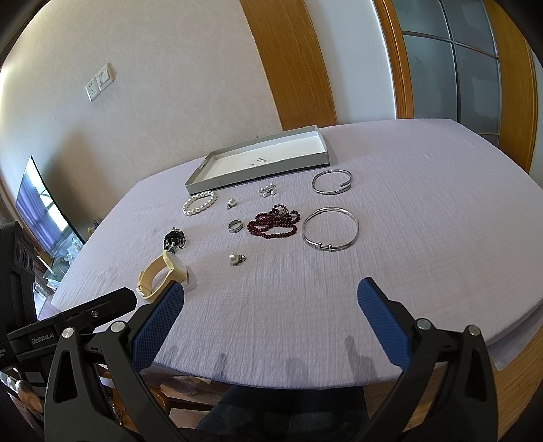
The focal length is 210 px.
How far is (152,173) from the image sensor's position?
28.53 inches

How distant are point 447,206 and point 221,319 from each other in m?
0.311

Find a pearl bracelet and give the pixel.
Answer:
(199, 202)

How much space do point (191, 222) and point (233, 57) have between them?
0.471 m

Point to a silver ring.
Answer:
(235, 225)

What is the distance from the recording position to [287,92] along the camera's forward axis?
0.495 m

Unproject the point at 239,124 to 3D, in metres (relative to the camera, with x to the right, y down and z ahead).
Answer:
(-0.095, -0.295, 0.587)

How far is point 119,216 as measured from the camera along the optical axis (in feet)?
1.646

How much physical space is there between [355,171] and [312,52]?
0.369m

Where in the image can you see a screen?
[41,211]

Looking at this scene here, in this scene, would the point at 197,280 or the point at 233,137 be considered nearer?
the point at 197,280

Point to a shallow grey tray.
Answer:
(204, 179)

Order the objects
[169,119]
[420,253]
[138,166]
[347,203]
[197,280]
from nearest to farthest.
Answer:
[420,253] < [197,280] < [347,203] < [169,119] < [138,166]

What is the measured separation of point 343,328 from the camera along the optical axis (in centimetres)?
15.2

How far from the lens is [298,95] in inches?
19.52

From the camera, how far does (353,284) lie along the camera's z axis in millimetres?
181

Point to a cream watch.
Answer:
(161, 272)

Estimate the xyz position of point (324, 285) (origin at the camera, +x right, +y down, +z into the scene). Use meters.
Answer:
(0.052, 0.062, 0.190)

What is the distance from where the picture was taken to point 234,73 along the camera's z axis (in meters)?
0.479

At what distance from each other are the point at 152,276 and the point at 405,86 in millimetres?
742

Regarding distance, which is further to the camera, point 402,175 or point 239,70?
point 239,70

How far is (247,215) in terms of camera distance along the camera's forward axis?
1.029 feet
